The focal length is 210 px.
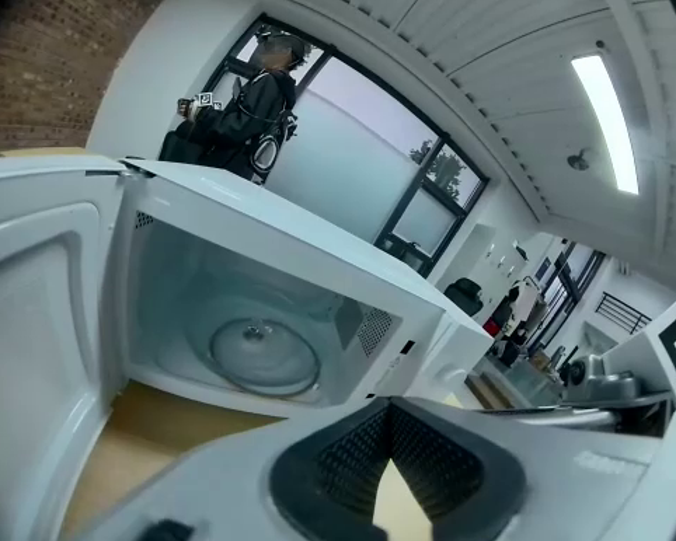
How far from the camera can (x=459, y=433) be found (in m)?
0.056

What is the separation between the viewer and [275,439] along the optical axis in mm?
64

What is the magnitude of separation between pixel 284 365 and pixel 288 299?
0.579 feet

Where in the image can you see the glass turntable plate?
[264, 352]

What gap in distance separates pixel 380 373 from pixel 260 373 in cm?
16.8

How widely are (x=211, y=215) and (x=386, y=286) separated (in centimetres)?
16.9

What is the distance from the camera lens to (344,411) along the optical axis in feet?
0.278

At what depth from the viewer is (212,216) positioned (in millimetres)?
167

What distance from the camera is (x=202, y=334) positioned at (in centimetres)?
28.7

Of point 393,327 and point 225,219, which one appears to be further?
point 393,327

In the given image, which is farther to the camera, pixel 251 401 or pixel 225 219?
pixel 251 401

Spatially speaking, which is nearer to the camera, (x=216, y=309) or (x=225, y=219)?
(x=225, y=219)

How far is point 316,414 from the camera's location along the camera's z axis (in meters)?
0.084

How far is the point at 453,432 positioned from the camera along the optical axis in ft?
0.189

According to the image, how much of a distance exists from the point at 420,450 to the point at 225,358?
0.929ft

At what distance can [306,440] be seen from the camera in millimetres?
63

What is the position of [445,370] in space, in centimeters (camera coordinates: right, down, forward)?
(13.9, 13.2, 23.5)

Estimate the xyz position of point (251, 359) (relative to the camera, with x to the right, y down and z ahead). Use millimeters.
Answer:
(-130, 126, 290)
